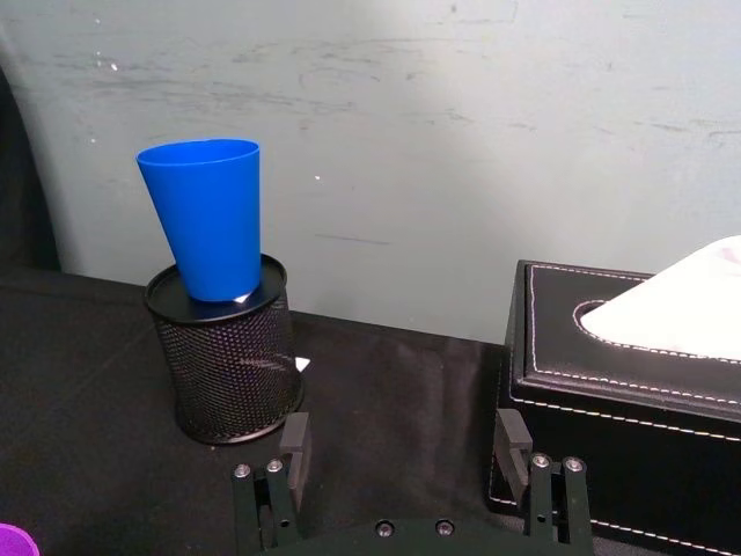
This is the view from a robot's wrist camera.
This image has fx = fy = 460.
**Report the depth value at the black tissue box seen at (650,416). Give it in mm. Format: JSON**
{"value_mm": 191}

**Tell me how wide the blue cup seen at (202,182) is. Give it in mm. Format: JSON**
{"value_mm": 50}

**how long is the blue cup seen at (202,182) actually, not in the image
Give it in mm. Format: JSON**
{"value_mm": 93}

